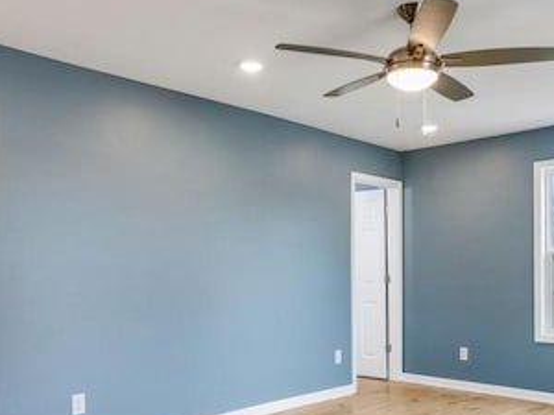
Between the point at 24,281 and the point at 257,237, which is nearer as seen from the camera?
the point at 24,281

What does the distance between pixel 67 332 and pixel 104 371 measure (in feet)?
1.23

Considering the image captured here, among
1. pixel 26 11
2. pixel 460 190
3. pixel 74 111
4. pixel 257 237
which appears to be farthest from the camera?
pixel 460 190

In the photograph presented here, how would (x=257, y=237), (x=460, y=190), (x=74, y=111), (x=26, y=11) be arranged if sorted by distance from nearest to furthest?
(x=26, y=11) → (x=74, y=111) → (x=257, y=237) → (x=460, y=190)

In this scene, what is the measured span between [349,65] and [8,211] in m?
2.30

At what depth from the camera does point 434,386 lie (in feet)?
18.8

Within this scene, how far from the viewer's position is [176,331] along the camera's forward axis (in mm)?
4221

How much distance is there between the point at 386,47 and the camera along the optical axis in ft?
11.4

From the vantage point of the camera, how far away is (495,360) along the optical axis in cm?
536

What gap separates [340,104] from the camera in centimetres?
466

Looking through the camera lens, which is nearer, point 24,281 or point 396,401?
point 24,281

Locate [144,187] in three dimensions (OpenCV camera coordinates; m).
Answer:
(-0.93, -0.13, 4.17)

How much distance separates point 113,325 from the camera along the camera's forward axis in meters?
3.89

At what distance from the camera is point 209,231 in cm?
452

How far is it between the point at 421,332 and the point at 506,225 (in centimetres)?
147

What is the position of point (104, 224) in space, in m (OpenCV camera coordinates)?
(-1.16, 0.13, 3.94)

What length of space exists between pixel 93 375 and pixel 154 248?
979 millimetres

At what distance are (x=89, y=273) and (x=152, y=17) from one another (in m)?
1.67

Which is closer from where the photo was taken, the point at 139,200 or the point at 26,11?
the point at 26,11

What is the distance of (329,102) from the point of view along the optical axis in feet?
15.1

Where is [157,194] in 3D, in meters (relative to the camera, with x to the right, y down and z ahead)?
(-0.86, -0.08, 4.24)

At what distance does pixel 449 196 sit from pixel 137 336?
11.7ft

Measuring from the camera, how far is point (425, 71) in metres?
2.70
